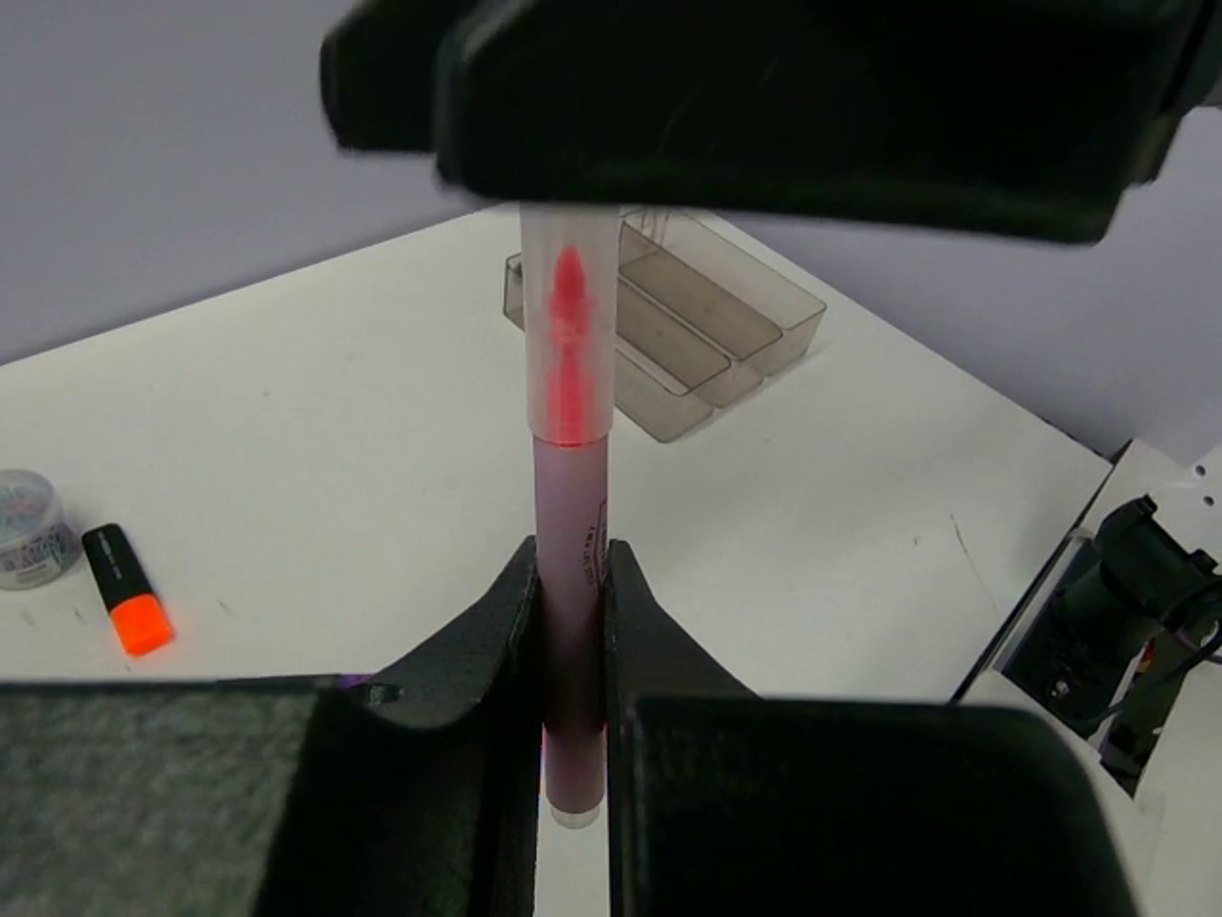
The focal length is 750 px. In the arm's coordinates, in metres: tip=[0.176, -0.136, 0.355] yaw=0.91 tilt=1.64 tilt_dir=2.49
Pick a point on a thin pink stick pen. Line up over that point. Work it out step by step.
Thin pink stick pen: pixel (569, 478)
Spot straight below the gripper: below the picture
Gap right in the picture ≈ -0.006 m
Gap up in the picture ≈ -0.020 m (measured parallel to the ground, though from here the point appears above the landing spot)
Picture right, in the arm's axes = (cos(yaw), sin(yaw)) = (cos(0.91), sin(0.91)) = (0.614, 0.790)
Picture up, in the arm's axes = (-sin(yaw), cos(yaw)) = (-0.790, 0.614)
Move = gap right × picture right + gap up × picture up = -0.006 × (0.614, 0.790) + (-0.020) × (-0.790, 0.614) = (0.012, -0.017) m
Target = tip + move = (0.176, -0.136) + (0.012, -0.017) = (0.188, -0.153) m
Length of the move = √(0.012² + (-0.017)²) = 0.021 m
Lined up before moving (within 0.02 m)? 0.021 ≥ 0.02, so no
